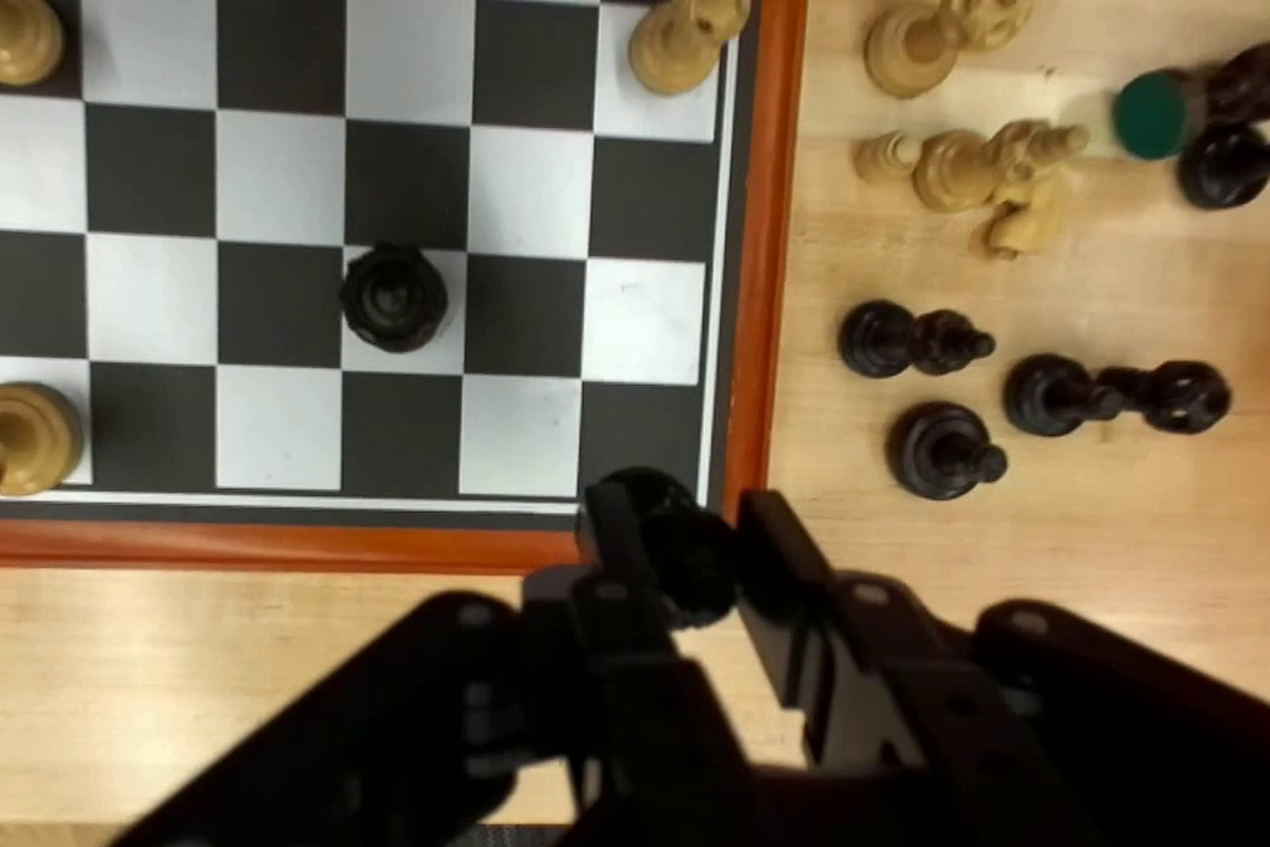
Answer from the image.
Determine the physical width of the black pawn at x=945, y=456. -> About 3.6cm.
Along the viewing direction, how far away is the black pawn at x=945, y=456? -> About 33.2cm.
